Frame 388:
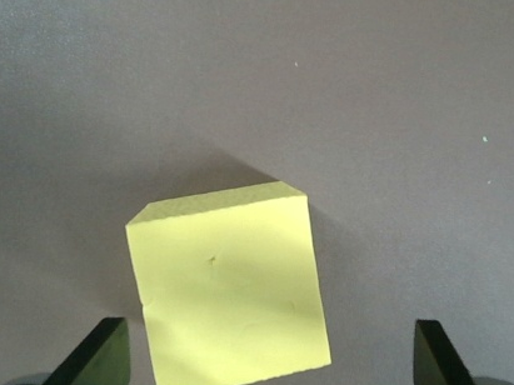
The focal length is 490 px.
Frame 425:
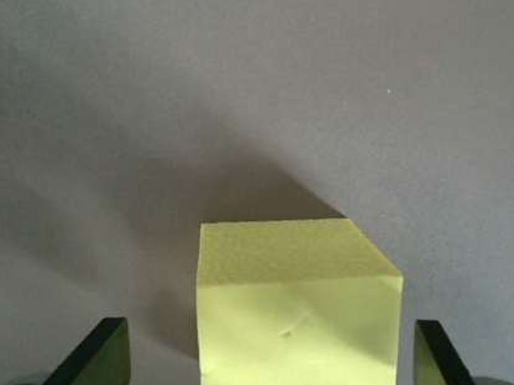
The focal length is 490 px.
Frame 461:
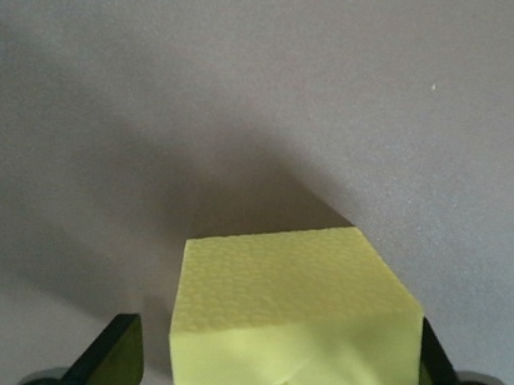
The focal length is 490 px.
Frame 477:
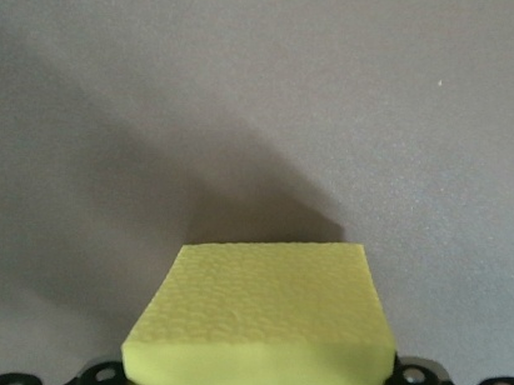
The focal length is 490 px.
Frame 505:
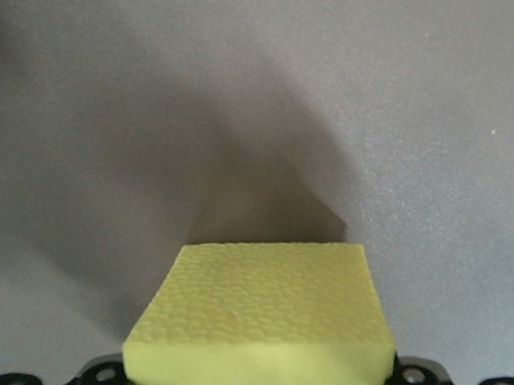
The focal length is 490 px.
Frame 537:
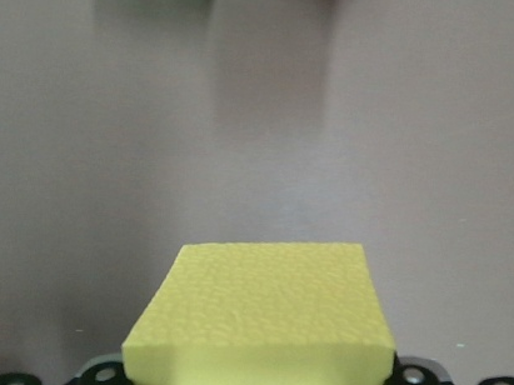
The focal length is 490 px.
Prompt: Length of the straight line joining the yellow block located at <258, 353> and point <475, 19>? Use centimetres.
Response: 23.0 centimeters

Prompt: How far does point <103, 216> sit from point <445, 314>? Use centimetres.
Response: 24.0 centimeters

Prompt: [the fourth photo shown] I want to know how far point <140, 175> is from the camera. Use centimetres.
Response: 15.9 centimeters

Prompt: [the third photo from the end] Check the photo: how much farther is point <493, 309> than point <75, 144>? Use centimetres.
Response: 2.7 centimeters

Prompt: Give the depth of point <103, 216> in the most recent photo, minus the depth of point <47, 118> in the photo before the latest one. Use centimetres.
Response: 16.9 centimeters

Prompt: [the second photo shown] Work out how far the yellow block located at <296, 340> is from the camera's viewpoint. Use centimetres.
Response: 14.1 centimeters

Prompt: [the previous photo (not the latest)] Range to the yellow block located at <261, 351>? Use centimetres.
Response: 10.6 centimeters

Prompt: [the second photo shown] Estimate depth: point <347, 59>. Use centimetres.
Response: 18.4 centimeters

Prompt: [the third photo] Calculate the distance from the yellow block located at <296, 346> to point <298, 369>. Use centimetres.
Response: 0.6 centimeters

